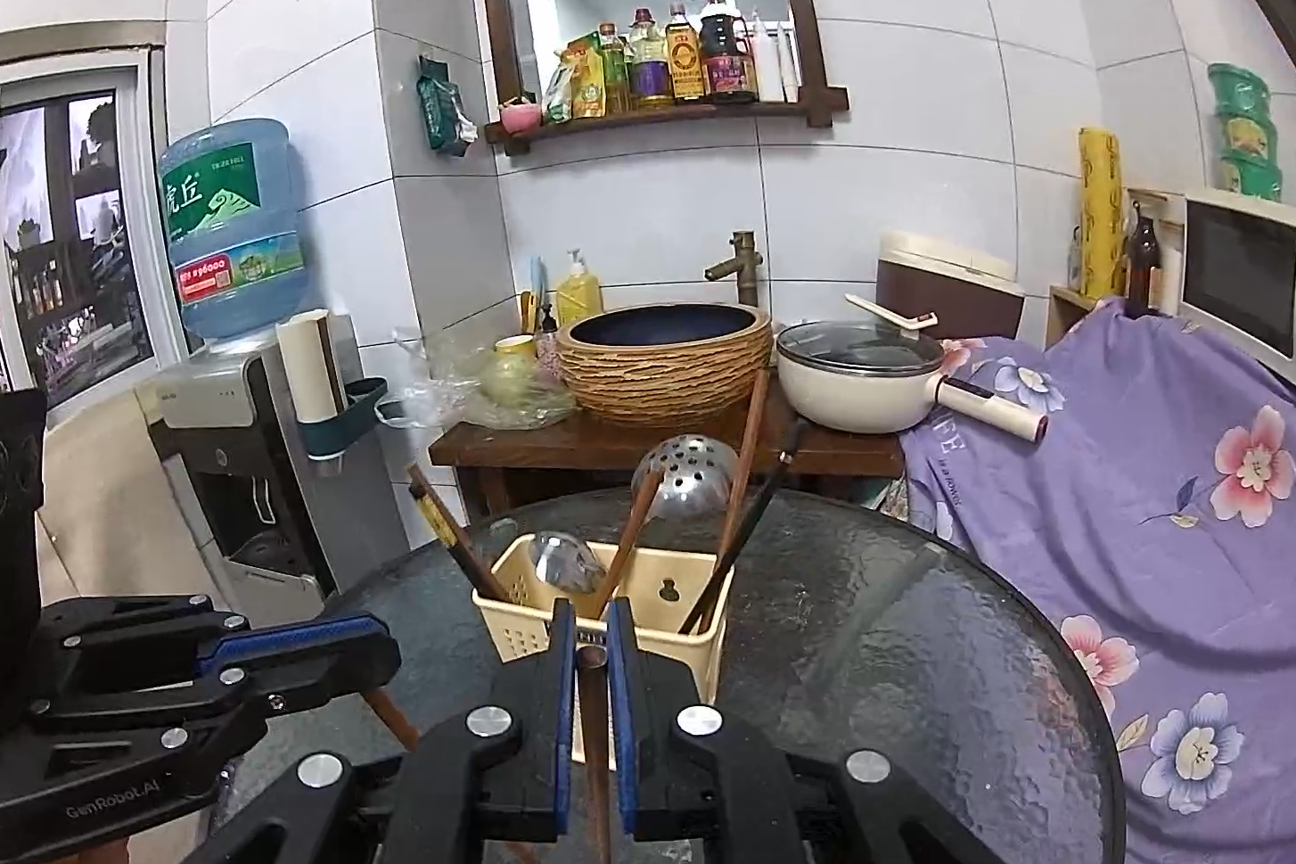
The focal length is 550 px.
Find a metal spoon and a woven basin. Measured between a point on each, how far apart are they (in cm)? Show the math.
Metal spoon: pixel (561, 557), depth ~ 32.9 cm
Woven basin: pixel (675, 360), depth ~ 80.3 cm
Difference across the image ~ 26.3 cm
Depth difference = 80.3 - 32.9 = 47.4 cm
Distance = sqrt(difference across the image**2 + depth difference**2) = sqrt(26.3**2 + 47.4**2) = 54.2 cm
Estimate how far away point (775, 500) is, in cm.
66.2
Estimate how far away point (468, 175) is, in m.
1.03
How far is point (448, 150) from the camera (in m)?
0.90
